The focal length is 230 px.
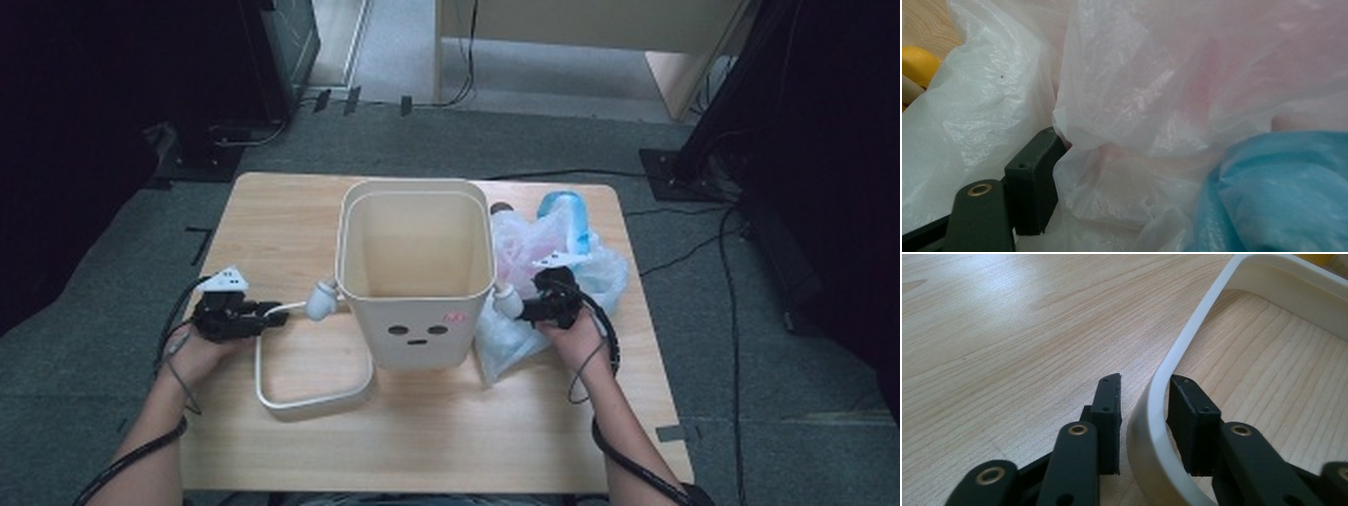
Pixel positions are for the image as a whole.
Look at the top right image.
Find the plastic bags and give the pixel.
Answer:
(1139, 105)

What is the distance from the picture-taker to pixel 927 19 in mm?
220

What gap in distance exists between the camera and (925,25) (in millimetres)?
216

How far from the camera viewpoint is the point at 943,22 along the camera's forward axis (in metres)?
0.215

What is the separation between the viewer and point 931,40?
0.205m

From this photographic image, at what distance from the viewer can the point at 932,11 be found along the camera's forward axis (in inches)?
8.86

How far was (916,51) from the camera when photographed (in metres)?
0.174

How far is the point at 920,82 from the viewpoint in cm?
17.3
